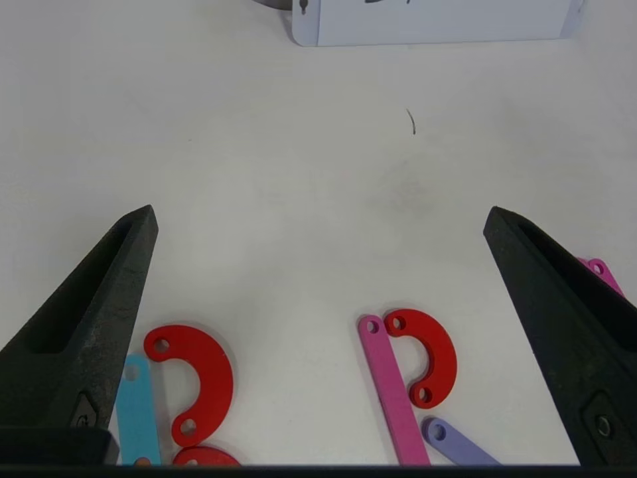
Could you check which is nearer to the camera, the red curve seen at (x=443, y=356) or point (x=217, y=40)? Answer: The red curve seen at (x=443, y=356) is the nearer one.
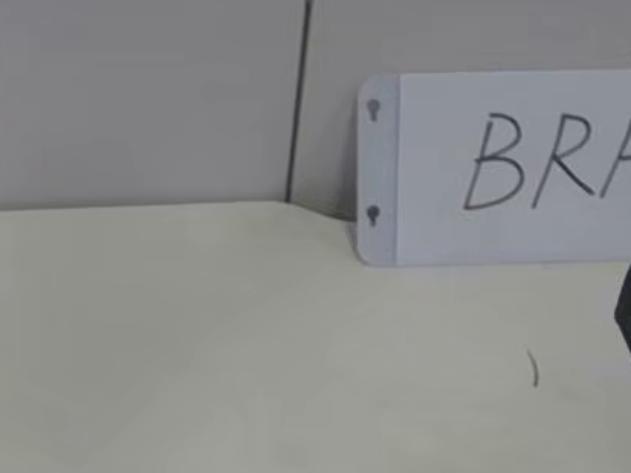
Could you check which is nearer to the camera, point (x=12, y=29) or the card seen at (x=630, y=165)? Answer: Point (x=12, y=29) is the nearer one.
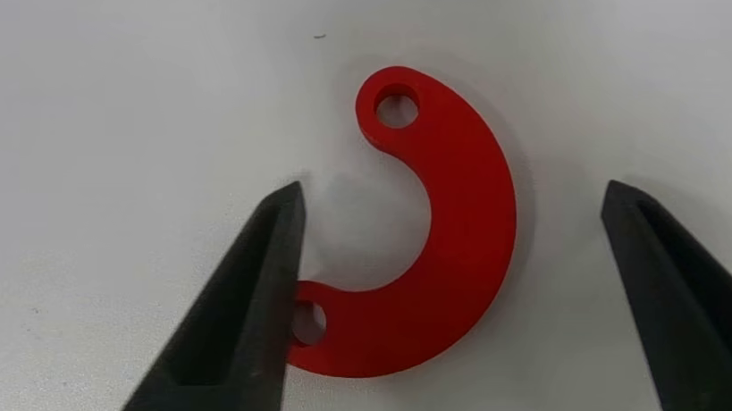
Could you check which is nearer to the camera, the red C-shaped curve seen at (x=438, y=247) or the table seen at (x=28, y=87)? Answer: The red C-shaped curve is the nearer one.
